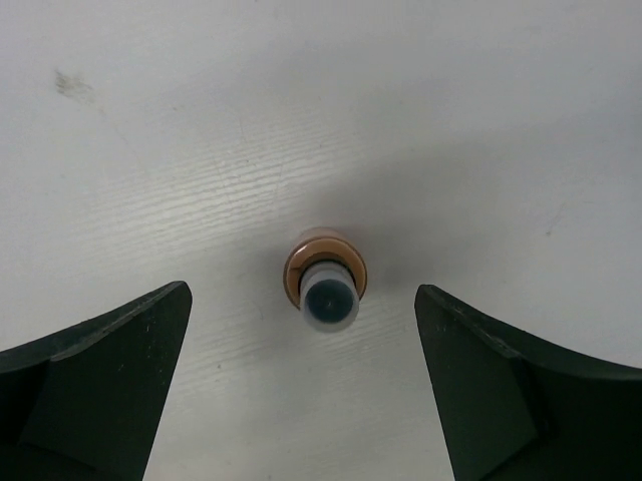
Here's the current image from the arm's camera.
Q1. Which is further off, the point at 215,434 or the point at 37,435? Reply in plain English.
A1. Between the point at 215,434 and the point at 37,435, the one lying at greater depth is the point at 215,434.

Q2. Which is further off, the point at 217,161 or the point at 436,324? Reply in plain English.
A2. Between the point at 217,161 and the point at 436,324, the one lying at greater depth is the point at 217,161.

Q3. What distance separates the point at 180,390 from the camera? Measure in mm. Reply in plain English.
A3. The distance between the lens and the point at 180,390 is 223 millimeters.

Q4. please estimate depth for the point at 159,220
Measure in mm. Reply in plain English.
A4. Measured from the camera, the point at 159,220 is 212 millimeters away.

